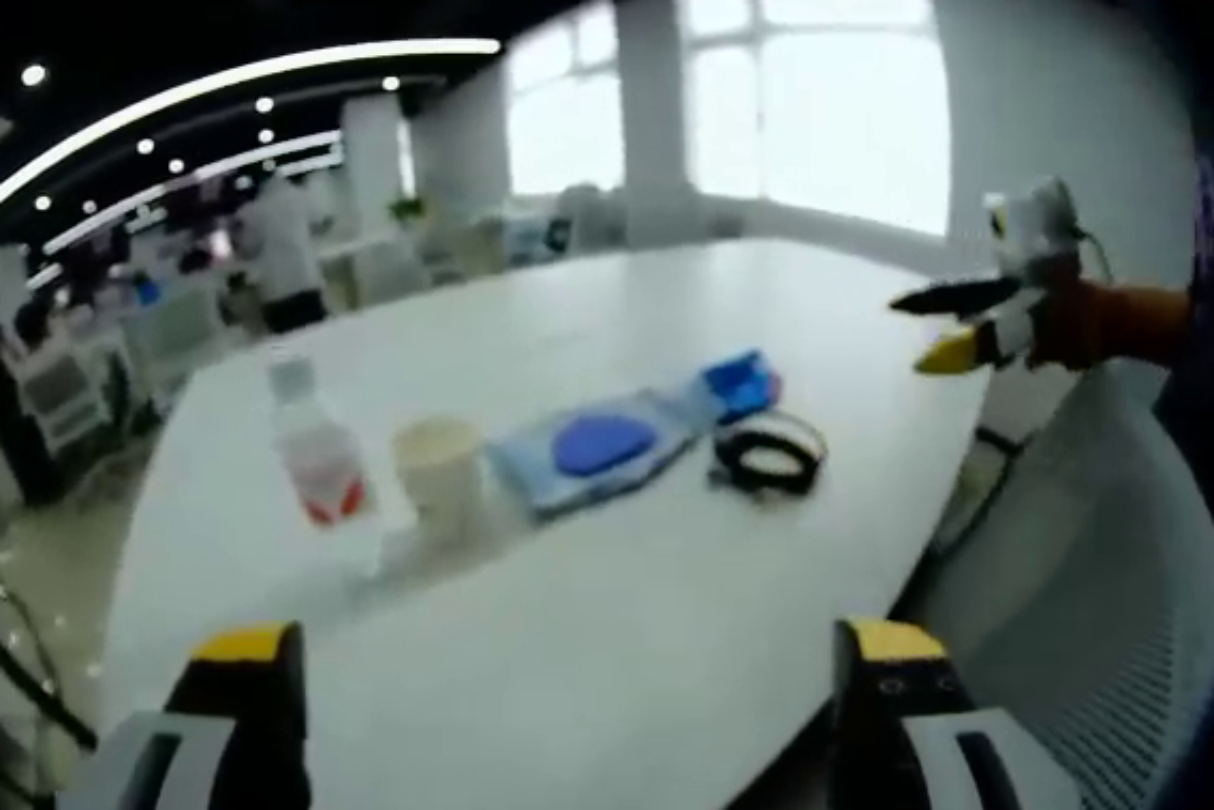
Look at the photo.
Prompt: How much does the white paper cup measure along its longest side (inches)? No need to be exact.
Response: 4

